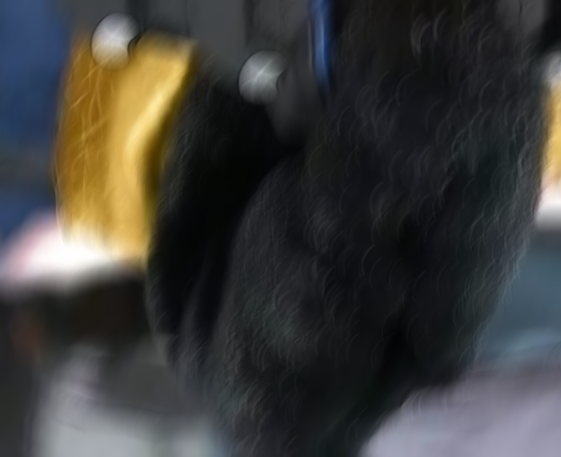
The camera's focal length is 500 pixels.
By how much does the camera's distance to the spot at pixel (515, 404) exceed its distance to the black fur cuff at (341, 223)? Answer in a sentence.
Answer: The camera's distance to the spot at pixel (515, 404) is greater than its distance to the black fur cuff at (341, 223) by 791 mm.
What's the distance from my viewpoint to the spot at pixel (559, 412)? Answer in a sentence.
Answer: The spot at pixel (559, 412) has a depth from the camera of 996 mm.
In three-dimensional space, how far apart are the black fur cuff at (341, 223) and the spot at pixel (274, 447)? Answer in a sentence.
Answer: The Euclidean distance from the black fur cuff at (341, 223) to the spot at pixel (274, 447) measures 52 mm.
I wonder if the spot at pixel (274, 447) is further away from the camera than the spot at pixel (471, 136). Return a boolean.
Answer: True
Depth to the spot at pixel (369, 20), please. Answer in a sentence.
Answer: The distance between the lens and the spot at pixel (369, 20) is 76 mm.
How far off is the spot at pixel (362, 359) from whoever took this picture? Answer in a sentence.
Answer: Measured from the camera, the spot at pixel (362, 359) is 92 mm away.
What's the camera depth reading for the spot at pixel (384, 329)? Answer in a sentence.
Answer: From the viewpoint of this photo, the spot at pixel (384, 329) is 91 mm away.
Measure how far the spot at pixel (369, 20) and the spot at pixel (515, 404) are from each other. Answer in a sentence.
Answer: Between the spot at pixel (369, 20) and the spot at pixel (515, 404), the distance is 1000 mm.
